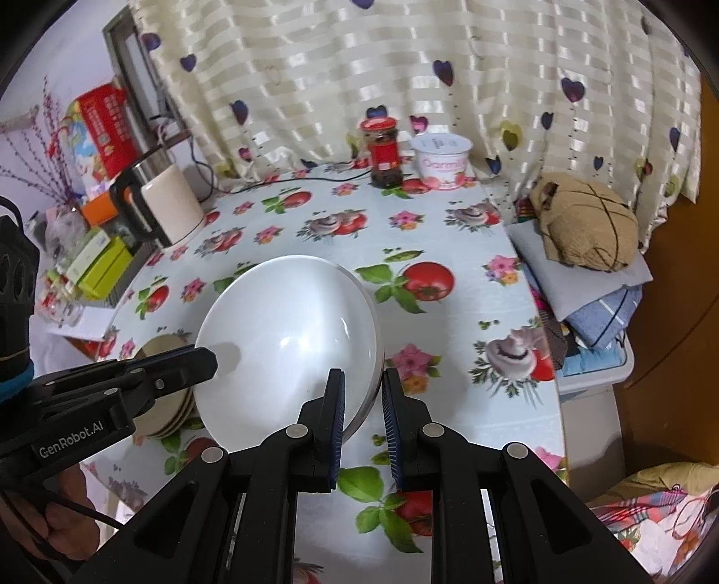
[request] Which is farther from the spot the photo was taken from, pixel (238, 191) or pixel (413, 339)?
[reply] In this photo, of pixel (238, 191) and pixel (413, 339), the more distant one is pixel (238, 191).
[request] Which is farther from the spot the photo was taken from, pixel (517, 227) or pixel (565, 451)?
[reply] In this photo, of pixel (517, 227) and pixel (565, 451), the more distant one is pixel (517, 227).
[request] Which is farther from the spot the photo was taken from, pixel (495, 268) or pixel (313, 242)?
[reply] In this photo, of pixel (495, 268) and pixel (313, 242), the more distant one is pixel (313, 242).
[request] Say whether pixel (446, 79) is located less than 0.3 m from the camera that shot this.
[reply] no
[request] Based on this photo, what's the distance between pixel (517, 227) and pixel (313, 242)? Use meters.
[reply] The actual distance between pixel (517, 227) and pixel (313, 242) is close to 0.494 m.
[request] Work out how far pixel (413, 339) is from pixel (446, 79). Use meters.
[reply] Measured in 3D, the distance from pixel (413, 339) to pixel (446, 79) is 0.532 m.
